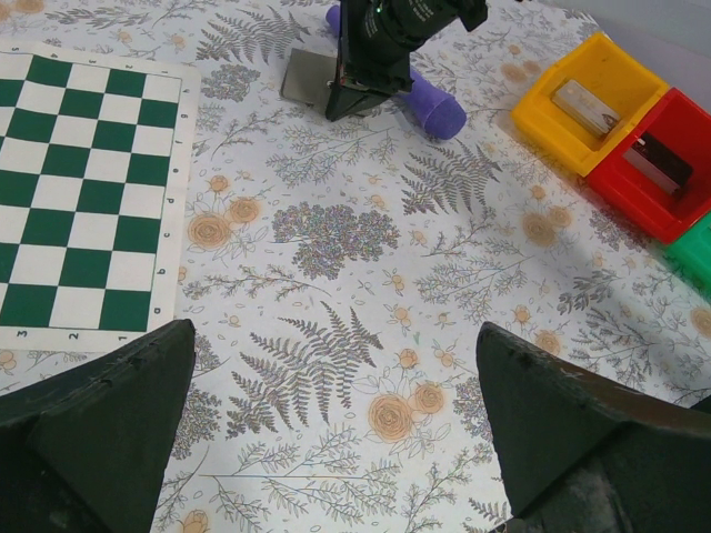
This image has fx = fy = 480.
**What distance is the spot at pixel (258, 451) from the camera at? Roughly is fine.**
37 cm

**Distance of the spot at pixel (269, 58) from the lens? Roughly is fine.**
57 cm

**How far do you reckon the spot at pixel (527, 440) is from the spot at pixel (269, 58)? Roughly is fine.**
57 cm

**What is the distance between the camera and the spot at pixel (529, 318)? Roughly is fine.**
50 cm

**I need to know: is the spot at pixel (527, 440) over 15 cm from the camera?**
No

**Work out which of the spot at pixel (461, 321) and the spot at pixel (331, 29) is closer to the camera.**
The spot at pixel (461, 321)

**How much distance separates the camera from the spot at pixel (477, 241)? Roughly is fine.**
53 cm

